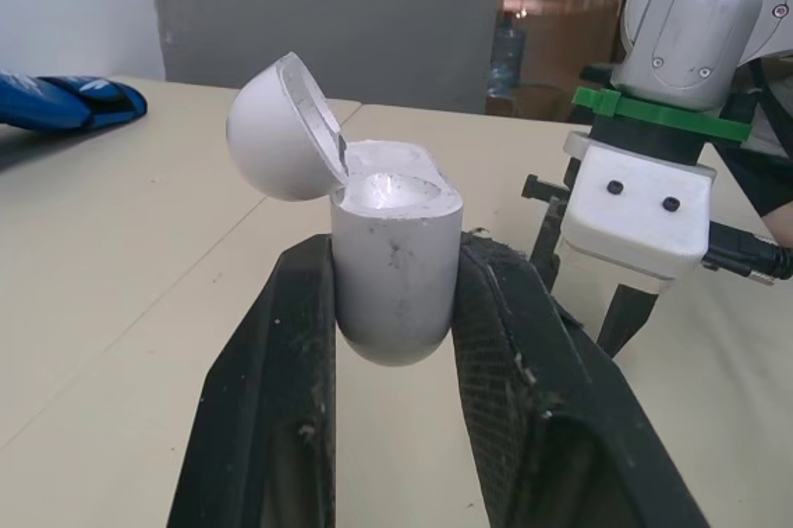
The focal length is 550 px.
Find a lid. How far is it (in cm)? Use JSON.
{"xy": [283, 131], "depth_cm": 8.2}
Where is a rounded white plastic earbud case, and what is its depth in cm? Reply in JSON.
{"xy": [395, 204], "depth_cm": 8.2}
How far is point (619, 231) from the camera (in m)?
0.207
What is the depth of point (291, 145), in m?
0.082
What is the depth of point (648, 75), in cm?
23.4
